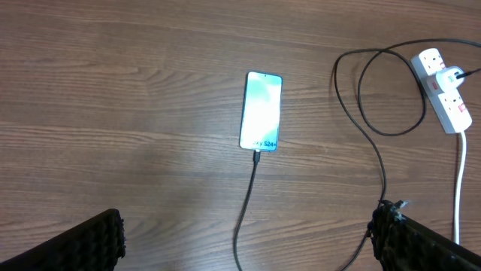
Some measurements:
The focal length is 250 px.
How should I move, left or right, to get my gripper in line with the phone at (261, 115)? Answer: Should be right.
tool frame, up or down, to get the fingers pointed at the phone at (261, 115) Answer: It's down in the gripper's frame.
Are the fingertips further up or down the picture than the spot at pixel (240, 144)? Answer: In the picture, the fingertips appear further down.
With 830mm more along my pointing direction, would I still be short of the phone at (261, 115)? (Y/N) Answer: N
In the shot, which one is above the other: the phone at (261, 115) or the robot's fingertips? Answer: The phone at (261, 115) appears above the robot's fingertips in the shot.
